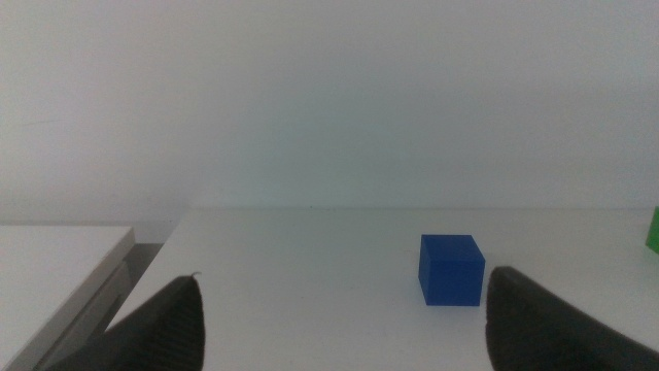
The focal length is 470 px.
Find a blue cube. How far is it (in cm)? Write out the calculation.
Pixel: (451, 261)
Opposite edges: (452, 235), (452, 305)
Size in the image = 305 − 235 = 70 px
Actual size ≈ 6.9 cm
Distance from the camera = focal length × actual size ÷ size in the image = 470 × 6.9 ÷ 70 = 46.3 cm
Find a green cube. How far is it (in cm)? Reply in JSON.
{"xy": [653, 235], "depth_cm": 54.5}
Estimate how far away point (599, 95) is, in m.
0.597
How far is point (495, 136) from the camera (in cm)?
61.7
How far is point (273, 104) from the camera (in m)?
0.600
